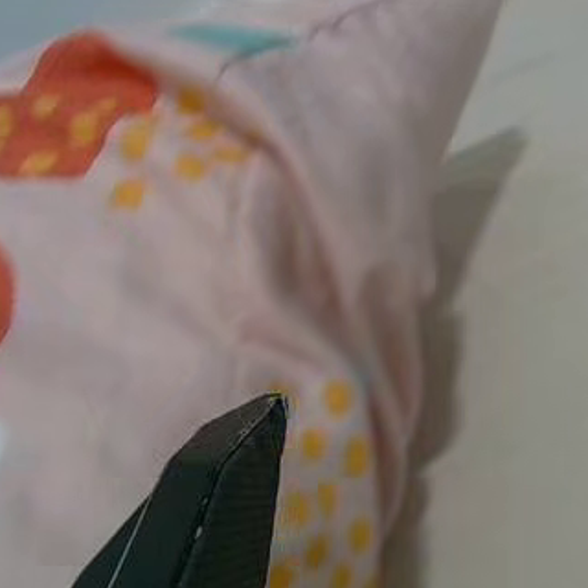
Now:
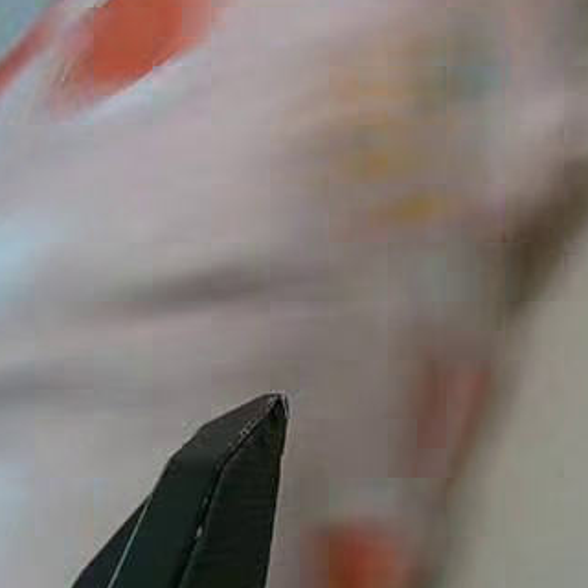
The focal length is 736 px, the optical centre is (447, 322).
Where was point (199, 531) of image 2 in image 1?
on the gripper
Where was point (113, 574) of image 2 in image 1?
on the gripper
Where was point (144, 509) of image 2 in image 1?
on the gripper
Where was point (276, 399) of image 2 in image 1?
on the gripper
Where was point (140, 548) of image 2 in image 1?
on the gripper
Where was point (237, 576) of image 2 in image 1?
on the gripper
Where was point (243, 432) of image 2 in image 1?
on the gripper
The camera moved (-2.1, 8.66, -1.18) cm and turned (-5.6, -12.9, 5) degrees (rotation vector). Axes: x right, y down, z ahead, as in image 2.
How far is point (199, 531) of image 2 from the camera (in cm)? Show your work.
In image 1: it moves with the camera, so can't triangulate
Depth by eye ≈ 7.7 cm
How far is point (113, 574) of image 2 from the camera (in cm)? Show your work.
In image 1: it moves with the camera, so can't triangulate
Depth by eye ≈ 7.3 cm
